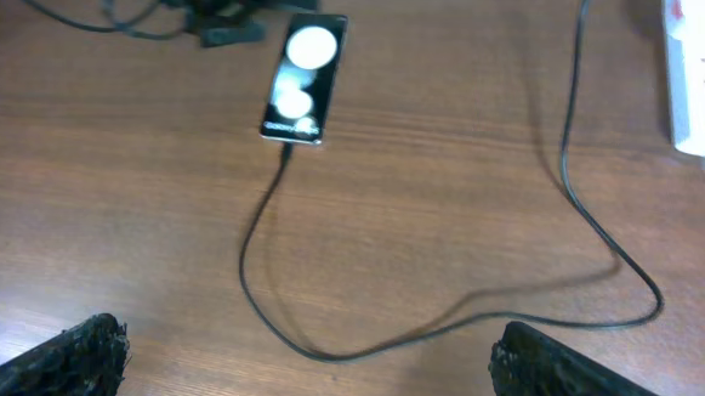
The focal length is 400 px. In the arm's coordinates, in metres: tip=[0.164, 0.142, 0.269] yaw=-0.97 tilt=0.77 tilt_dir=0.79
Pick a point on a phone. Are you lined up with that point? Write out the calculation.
Phone: at (305, 77)
Going straight down, the gripper lands at: (370, 328)
Offset right in the picture ≈ -0.063 m
Offset up in the picture ≈ 0.269 m
Picture right, in the arm's axes = (cos(yaw), sin(yaw)) = (cos(-0.97), sin(-0.97)) = (0.565, -0.825)
Picture up, in the arm's axes = (-sin(yaw), cos(yaw)) = (0.825, 0.565)
Move = offset right * picture right + offset up * picture up = -0.063 * (0.565, -0.825) + 0.269 * (0.825, 0.565) = (0.186, 0.204) m
Target = tip + move = (0.164, 0.142) + (0.186, 0.204) = (0.350, 0.346) m
Length of the move = sqrt(0.186^2 + 0.204^2) = 0.276 m
Lined up (within 0.02 m)? 0.276 >= 0.02, so no
